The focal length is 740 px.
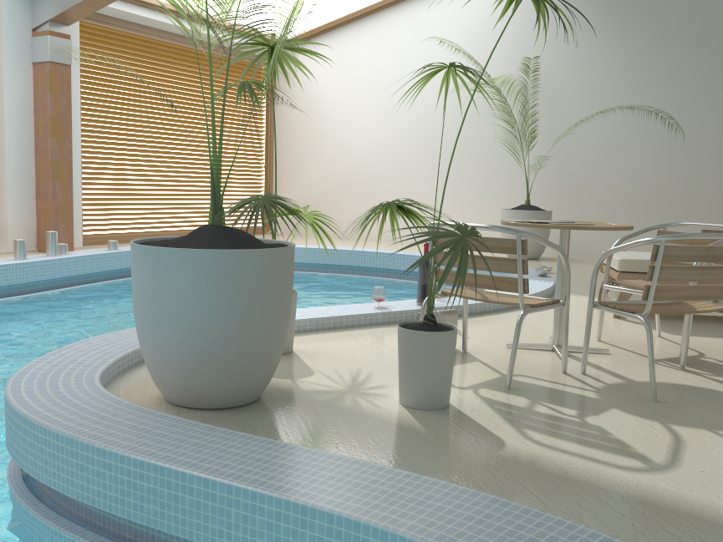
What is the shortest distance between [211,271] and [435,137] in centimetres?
913

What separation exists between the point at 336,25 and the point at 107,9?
3.89 m

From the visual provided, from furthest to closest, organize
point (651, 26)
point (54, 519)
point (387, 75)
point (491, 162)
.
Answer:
point (387, 75) > point (491, 162) > point (651, 26) > point (54, 519)

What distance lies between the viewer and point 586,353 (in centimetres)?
368

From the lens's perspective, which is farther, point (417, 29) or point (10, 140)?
point (417, 29)

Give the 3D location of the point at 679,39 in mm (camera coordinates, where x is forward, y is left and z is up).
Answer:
(9652, -4048, 2953)

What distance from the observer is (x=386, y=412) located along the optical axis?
2.93 metres

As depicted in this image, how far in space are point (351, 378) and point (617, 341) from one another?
1956mm

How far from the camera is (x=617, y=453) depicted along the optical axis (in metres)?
2.58

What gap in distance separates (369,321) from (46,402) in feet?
8.02

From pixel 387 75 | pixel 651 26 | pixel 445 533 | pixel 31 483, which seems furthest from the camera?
pixel 387 75

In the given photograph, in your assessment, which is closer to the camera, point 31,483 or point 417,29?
point 31,483

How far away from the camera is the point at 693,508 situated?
2.15m

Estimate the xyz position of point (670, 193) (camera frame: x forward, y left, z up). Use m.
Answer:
(9.84, -4.03, 1.01)

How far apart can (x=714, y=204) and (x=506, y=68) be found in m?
3.37

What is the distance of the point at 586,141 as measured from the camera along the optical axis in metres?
10.3

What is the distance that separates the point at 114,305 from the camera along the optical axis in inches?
264

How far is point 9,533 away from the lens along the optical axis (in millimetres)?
2346

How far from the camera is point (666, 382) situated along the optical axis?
3.60 m

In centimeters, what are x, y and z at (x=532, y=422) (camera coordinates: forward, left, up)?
(288, -66, -59)

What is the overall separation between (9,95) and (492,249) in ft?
22.6

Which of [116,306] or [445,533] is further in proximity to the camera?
[116,306]

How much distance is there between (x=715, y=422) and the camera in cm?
298
